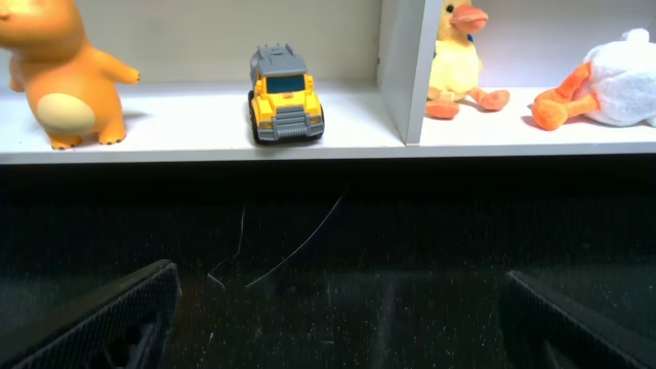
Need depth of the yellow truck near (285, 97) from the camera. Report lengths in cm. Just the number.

26.6

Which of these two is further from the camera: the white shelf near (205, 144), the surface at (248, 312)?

white shelf near (205, 144)

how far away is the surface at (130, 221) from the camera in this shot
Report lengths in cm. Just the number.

35.5

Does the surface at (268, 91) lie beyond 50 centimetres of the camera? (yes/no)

No

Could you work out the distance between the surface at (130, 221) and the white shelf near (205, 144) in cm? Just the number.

13.7

